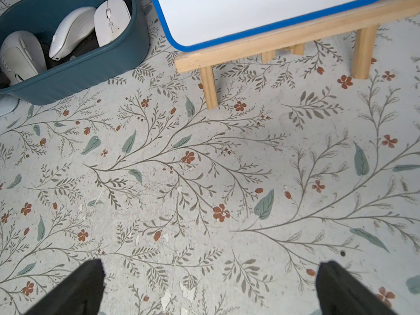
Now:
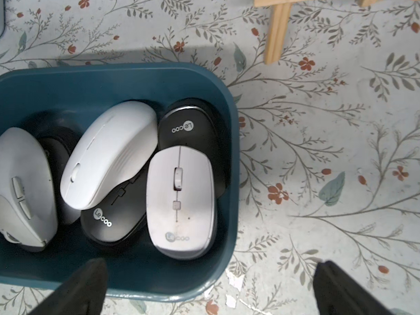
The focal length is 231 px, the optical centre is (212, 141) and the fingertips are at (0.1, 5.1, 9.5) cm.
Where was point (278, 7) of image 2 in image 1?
[202, 69]
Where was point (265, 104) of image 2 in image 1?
[210, 140]
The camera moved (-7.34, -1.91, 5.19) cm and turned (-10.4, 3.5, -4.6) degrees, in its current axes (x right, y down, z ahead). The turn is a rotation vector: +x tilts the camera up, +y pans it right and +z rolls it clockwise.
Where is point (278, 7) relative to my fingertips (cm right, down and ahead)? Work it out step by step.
Same point in image 1: (202, 69)
Lens distortion: small
With the camera's turn undone = (202, 69) rotated by (10.4, -3.5, 4.6) degrees = (195, 18)
Shift in x = 195 − 278 = -83 px
Pixels from centre = 195 − 212 = -17 px
Depth = (focal length × move right − pixels from centre × move ahead) ÷ shift = (231 × (-7.34) − (-17) × 5.19) ÷ (-83) = (-1695.54 − (-88.23)) ÷ (-83) = -1607.31 ÷ (-83) = 19.4 cm
Right of the camera ≈ 5.6 cm
Down from the camera ≈ -10.6 cm
Offset = (right, down, depth) − fingertips = (5.6, -10.6, 19.4) − (0.1, 5.1, 9.5) = (5.5, -15.7, 9.9) cm
Between the fingers? no
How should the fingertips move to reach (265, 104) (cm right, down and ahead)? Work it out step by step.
Same point in image 1: (210, 140)
Lens distortion: small
With the camera's turn undone = (210, 140) rotated by (10.4, -3.5, 4.6) degrees = (197, 97)
Shift in x = 197 − 265 = -68 px
Pixels from centre = 197 − 212 = -15 px
Depth = (focal length × move right − pixels from centre × move ahead) ÷ shift = (231 × (-7.34) − (-15) × 5.19) ÷ (-68) = (-1695.54 − (-77.85)) ÷ (-68) = -1617.69 ÷ (-68) = 23.8 cm
Right of the camera ≈ 5.5 cm
Down from the camera ≈ -3.5 cm
Offset = (right, down, depth) − fingertips = (5.5, -3.5, 23.8) − (0.1, 5.1, 9.5) = (5.4, -8.6, 14.3) cm
Between the fingers? no
